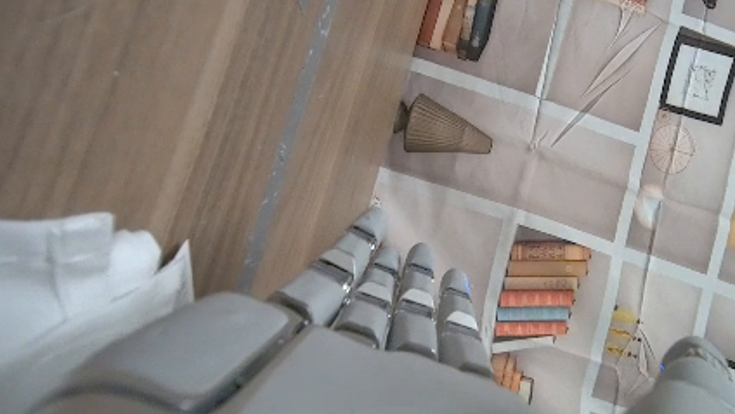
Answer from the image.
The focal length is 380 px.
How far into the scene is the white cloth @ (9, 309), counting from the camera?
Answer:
11.3 centimetres, roughly.
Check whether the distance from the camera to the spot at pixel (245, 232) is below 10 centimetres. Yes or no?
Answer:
no
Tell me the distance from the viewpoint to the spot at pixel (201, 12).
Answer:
Somewhere near 17.3 centimetres.
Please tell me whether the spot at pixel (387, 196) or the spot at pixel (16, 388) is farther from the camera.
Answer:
the spot at pixel (387, 196)
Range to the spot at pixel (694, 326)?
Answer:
Close to 43.8 centimetres.
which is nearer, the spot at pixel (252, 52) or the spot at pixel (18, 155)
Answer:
The spot at pixel (18, 155).
